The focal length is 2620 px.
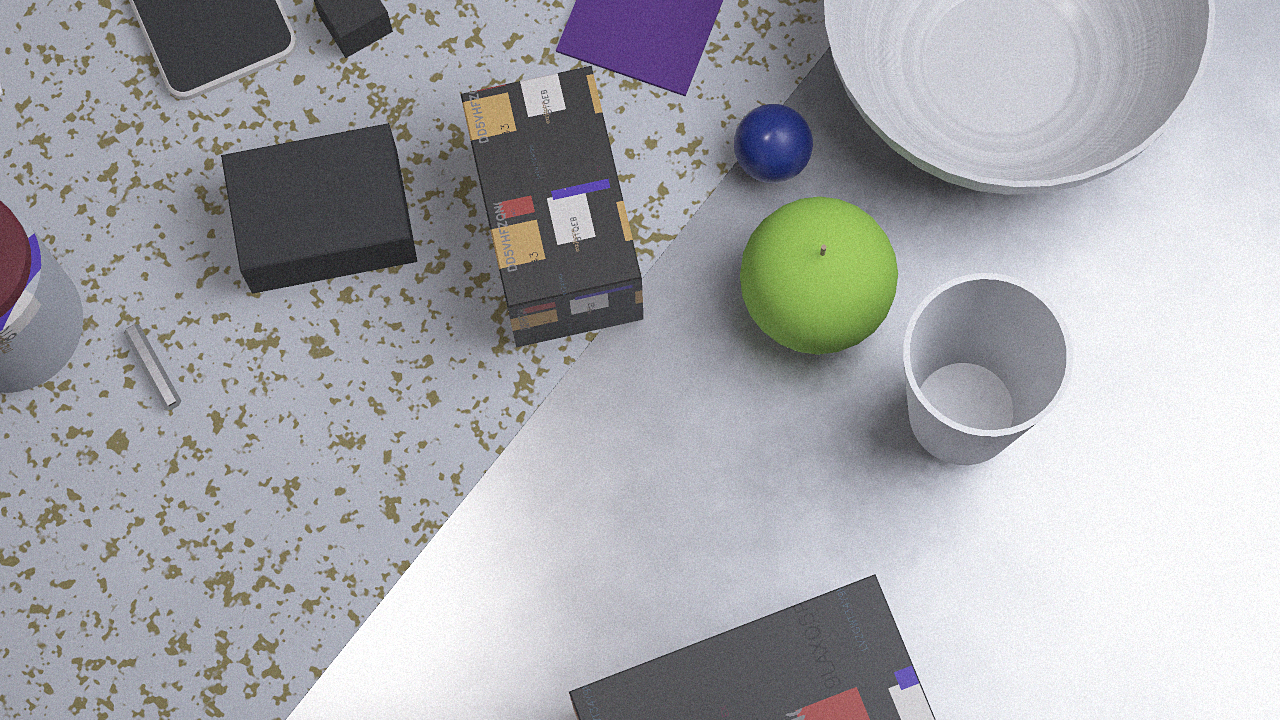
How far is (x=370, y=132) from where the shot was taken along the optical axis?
1319 mm

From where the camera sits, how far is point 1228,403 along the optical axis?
1319mm

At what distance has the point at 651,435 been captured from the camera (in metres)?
1.32

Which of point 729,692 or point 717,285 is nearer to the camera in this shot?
point 729,692

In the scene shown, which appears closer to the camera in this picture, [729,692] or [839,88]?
[729,692]

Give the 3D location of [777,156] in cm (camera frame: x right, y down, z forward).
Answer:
(6.9, -10.2, 131.7)

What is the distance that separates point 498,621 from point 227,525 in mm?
144

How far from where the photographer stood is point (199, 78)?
136.3cm

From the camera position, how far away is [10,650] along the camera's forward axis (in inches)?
50.86

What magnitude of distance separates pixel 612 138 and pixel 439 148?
90mm

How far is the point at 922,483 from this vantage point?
4.299 feet

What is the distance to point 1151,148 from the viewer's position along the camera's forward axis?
135.6 cm

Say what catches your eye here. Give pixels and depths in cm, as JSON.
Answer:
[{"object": "box", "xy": [554, 206], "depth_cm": 127.4}, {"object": "ball", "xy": [773, 143], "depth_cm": 131.6}]

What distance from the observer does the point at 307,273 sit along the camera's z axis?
1325 mm

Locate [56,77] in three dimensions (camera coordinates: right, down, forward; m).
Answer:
(-0.306, -0.148, 1.373)

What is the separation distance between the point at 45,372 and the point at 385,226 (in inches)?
7.33

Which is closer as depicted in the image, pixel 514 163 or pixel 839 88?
pixel 514 163

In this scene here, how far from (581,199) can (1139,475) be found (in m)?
0.31
